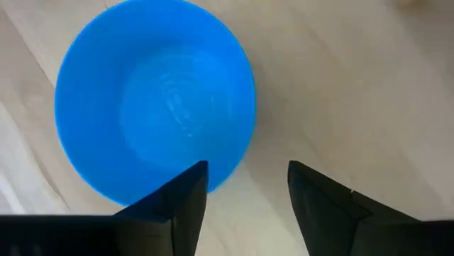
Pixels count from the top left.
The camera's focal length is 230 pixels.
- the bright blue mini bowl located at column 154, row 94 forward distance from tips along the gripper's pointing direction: 7.2 centimetres
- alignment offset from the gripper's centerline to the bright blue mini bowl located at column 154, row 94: left: 6.5 centimetres, up: 2.2 centimetres
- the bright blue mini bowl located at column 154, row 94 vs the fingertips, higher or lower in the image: higher
